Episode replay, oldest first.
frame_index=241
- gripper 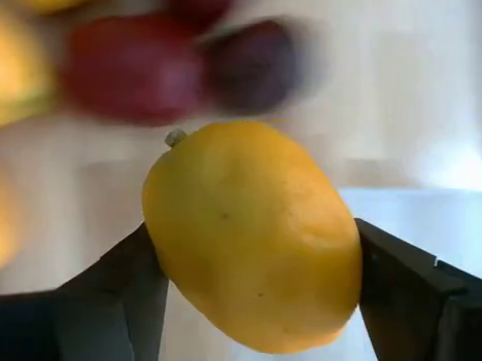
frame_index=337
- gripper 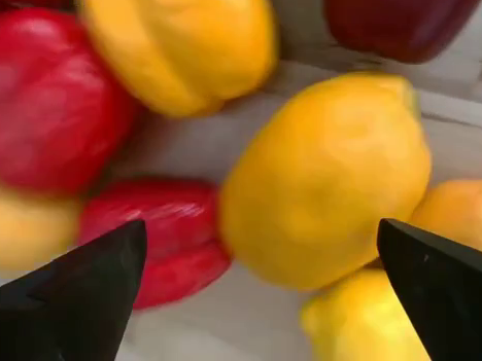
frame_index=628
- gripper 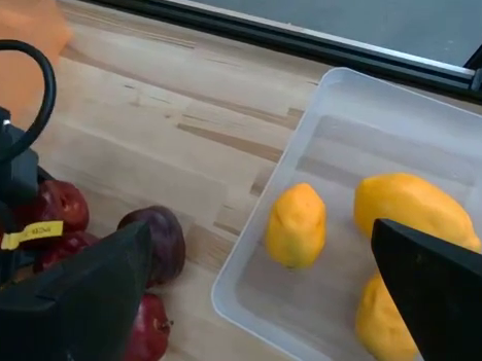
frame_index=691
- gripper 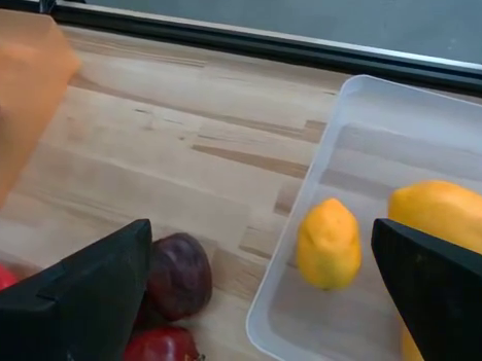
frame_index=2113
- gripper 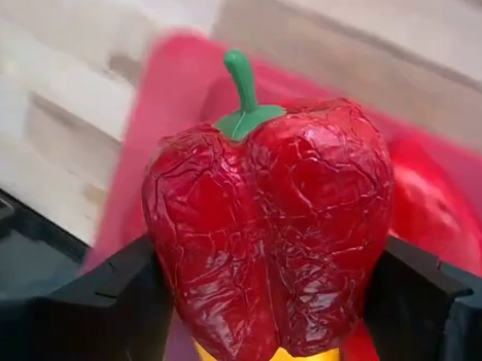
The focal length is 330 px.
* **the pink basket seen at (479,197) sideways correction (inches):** right by 5.0
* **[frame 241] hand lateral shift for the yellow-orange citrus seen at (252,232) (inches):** left by 0.3
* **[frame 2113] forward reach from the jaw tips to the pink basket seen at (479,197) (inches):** 3.1
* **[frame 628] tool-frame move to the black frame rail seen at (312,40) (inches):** right by 3.2, up by 2.7, forward by 13.5
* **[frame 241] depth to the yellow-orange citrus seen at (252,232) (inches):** 3.0
